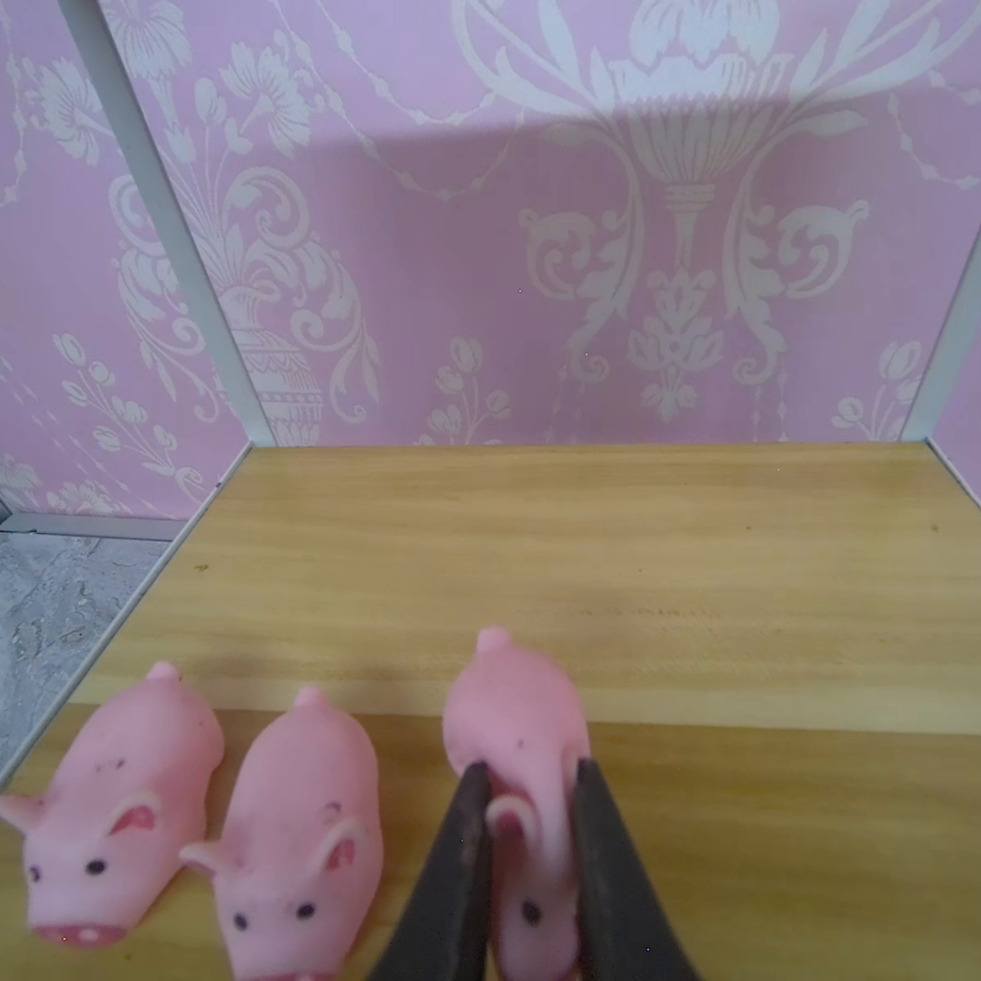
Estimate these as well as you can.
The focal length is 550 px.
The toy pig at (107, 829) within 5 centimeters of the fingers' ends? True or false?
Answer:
False.
